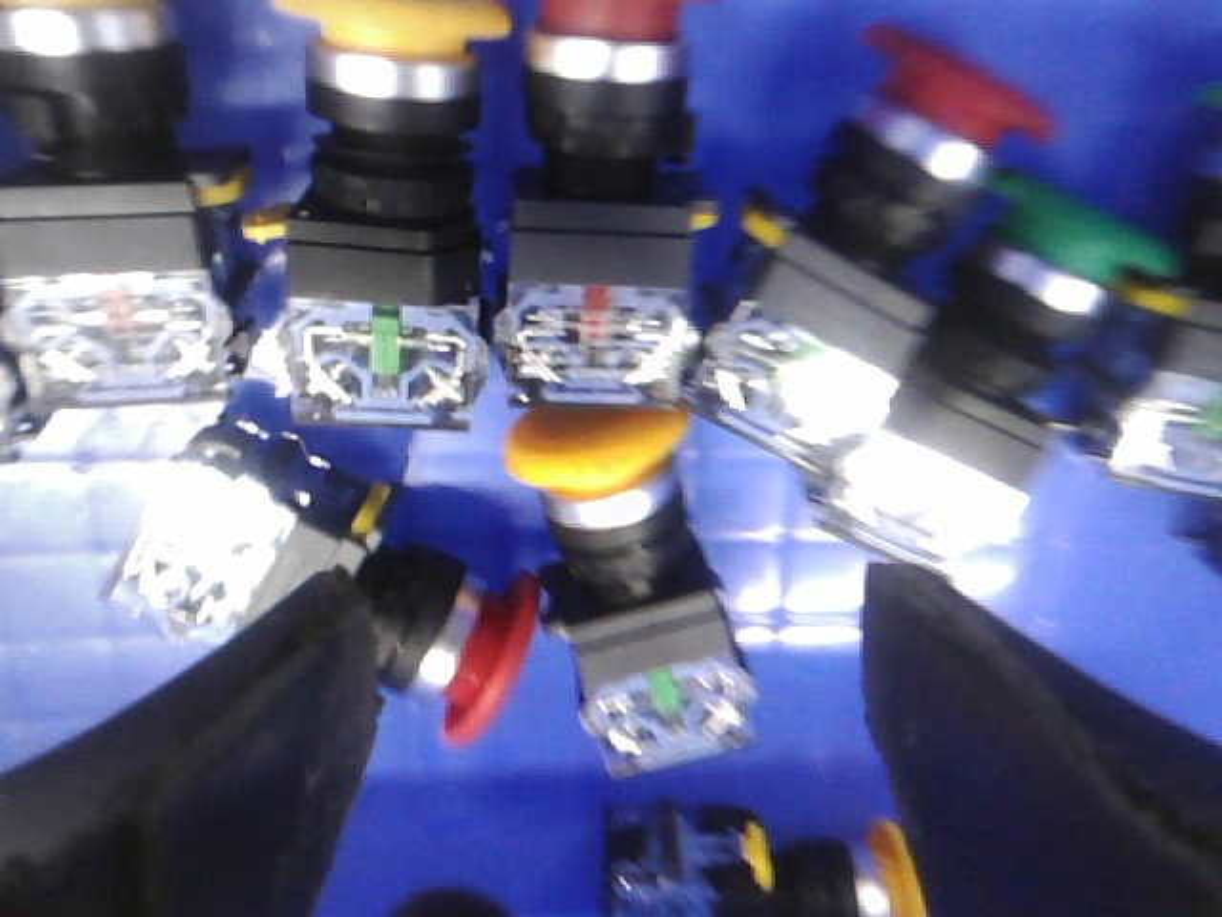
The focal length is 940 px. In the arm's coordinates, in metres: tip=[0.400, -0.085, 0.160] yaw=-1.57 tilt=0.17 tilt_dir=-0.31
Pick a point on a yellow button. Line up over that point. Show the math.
Yellow button: pixel (594, 446)
Going straight down, the gripper lands at: (586, 530)
Gap right in the image: about 0.000 m
Gap up in the image: about 0.018 m
Image right, in the arm's axes = (cos(yaw), sin(yaw)) = (cos(-1.57), sin(-1.57)) = (0.001, -1.000)
Image up, in the arm's axes = (-sin(yaw), cos(yaw)) = (1.000, 0.001)
Move = gap right * image right + gap up * image up = 0.000 * (0.001, -1.000) + 0.018 * (1.000, 0.001) = (0.018, 0.000) m
Target = tip + move = (0.400, -0.085) + (0.018, 0.000) = (0.418, -0.085) m
Length of the move = sqrt(0.018^2 + 0.000^2) = 0.018 m
Lined up before the move (within 0.02 m)? 0.018 < 0.02, so yes
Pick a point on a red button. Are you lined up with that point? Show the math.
Red button: pixel (493, 660)
Going straight down, the gripper lands at: (586, 530)
Gap right in the image: about -0.017 m
Gap up in the image: about -0.027 m
Image right, in the arm's axes = (cos(yaw), sin(yaw)) = (cos(-1.57), sin(-1.57)) = (0.001, -1.000)
Image up, in the arm's axes = (-sin(yaw), cos(yaw)) = (1.000, 0.001)
Move = gap right * image right + gap up * image up = -0.017 * (0.001, -1.000) + (-0.027) * (1.000, 0.001) = (-0.027, 0.017) m
Target = tip + move = (0.400, -0.085) + (-0.027, 0.017) = (0.373, -0.068) m
Length of the move = sqrt((-0.027)^2 + 0.017^2) = 0.032 m
Lined up (within 0.02 m)? 0.032 >= 0.02, so no
